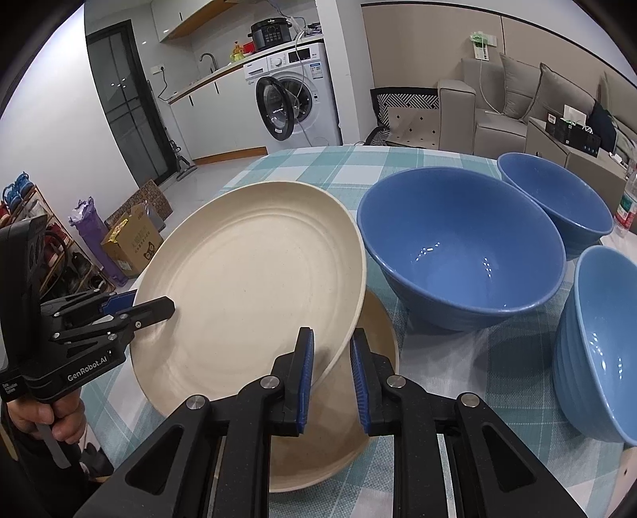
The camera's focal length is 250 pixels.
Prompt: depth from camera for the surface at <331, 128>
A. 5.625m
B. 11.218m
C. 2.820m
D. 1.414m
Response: D. 1.414m

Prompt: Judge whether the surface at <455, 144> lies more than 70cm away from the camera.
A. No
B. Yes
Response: B. Yes

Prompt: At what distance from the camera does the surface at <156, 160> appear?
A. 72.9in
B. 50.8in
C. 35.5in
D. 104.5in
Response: A. 72.9in

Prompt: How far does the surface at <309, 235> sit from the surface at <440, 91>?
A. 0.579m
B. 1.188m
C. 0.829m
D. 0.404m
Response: B. 1.188m

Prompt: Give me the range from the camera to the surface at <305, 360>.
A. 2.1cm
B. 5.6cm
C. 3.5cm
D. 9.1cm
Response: D. 9.1cm

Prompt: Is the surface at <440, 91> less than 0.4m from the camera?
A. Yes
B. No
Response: B. No

